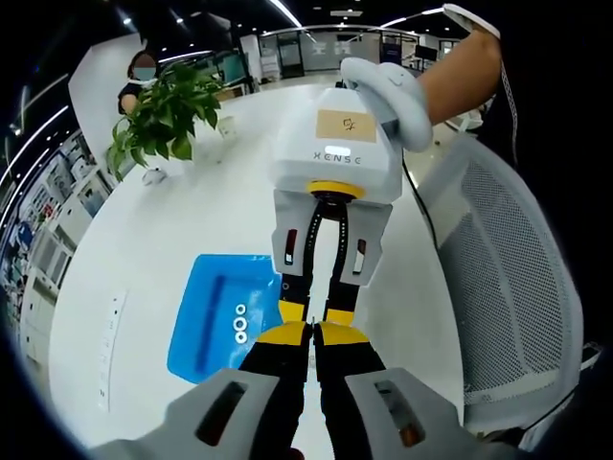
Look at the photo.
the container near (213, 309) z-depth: 247 mm
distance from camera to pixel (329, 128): 78 mm
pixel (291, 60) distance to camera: 4048 mm
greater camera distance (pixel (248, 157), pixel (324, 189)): pixel (248, 157)
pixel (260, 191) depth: 411 mm
